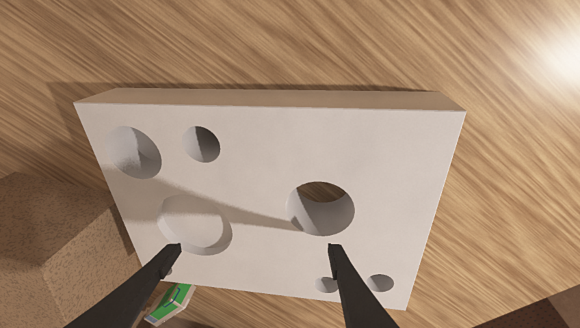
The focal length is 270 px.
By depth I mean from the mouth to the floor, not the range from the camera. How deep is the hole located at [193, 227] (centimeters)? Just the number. 0.7
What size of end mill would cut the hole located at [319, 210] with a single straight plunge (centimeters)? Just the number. 4.0
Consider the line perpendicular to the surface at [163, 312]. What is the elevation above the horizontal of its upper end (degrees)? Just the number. 90
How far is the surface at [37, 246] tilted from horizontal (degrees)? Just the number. 90
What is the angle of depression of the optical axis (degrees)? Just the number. 60
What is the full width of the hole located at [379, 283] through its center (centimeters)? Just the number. 1.8
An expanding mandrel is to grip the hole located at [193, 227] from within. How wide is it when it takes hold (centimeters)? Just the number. 5.3
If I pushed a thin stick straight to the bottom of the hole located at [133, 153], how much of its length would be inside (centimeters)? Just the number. 2.2
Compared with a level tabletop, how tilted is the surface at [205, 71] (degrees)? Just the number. 0
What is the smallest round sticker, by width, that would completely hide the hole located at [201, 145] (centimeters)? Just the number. 2.2
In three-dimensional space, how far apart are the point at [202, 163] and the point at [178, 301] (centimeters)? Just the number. 16.5
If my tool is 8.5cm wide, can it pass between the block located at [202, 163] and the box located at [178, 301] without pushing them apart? No.
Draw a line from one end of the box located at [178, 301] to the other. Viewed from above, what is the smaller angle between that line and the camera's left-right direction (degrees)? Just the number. 46
